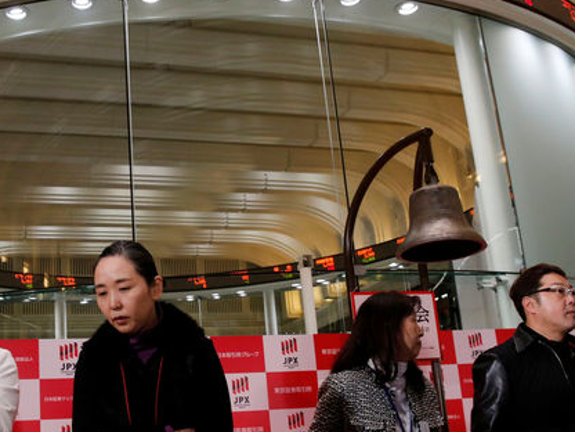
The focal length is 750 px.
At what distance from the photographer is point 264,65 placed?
22.3 ft

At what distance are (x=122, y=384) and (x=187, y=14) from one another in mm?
4716

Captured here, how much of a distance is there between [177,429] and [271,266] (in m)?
4.72

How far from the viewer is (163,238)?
6557 mm

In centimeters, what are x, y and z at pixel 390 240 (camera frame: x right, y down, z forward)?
(94, 23, 701)

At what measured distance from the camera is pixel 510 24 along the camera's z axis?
679 cm

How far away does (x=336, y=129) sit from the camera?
6.81m

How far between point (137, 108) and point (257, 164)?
171 cm

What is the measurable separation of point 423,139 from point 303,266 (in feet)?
3.31

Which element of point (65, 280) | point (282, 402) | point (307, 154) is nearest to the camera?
point (282, 402)

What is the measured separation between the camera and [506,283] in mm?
5469

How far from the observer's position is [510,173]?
253 inches

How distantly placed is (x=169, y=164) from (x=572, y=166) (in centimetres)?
354

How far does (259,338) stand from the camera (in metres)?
4.13

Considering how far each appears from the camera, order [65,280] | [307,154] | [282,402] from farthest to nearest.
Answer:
[307,154], [65,280], [282,402]

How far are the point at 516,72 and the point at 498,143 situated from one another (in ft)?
2.26

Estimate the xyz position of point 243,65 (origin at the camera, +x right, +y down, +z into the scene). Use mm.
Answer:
(-397, -1343, 6849)

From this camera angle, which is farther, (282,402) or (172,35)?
(172,35)

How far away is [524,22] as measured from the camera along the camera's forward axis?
679cm

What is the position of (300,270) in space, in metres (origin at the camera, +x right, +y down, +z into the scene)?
(0.08, 0.33, 4.51)

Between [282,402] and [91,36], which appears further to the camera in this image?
[91,36]

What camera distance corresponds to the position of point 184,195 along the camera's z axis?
6.94 m

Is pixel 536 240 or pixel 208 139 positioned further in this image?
pixel 208 139
